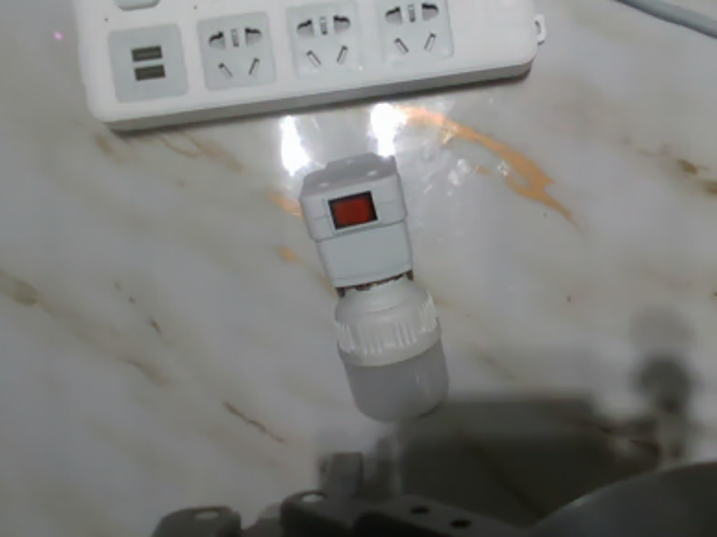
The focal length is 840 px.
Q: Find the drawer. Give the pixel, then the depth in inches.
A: can't see any drawer
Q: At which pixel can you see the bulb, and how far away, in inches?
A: (395, 363), 15in
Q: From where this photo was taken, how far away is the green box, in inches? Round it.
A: not in view
